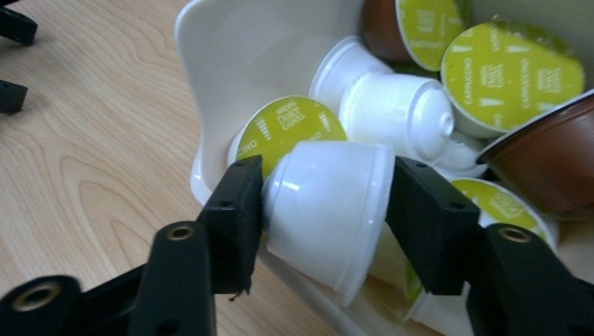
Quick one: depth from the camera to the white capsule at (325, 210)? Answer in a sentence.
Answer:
The scene depth at the white capsule at (325, 210) is 78 mm.
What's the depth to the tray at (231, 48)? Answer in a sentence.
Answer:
The distance between the lens and the tray at (231, 48) is 107 mm.
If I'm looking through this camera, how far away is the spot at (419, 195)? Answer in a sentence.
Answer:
The distance between the lens and the spot at (419, 195) is 76 mm.
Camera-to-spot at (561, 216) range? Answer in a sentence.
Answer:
From where the picture was taken, the spot at (561, 216) is about 100 mm away.
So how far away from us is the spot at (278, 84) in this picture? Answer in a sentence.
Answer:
The camera is separated from the spot at (278, 84) by 136 mm.
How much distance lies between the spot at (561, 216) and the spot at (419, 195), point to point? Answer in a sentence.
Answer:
distance from the spot at (561, 216) to the spot at (419, 195) is roughly 63 mm
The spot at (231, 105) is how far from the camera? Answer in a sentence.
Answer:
Seen from the camera, the spot at (231, 105) lies at a depth of 121 mm.
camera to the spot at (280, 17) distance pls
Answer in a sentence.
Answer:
From the lens, the spot at (280, 17) is about 117 mm away.
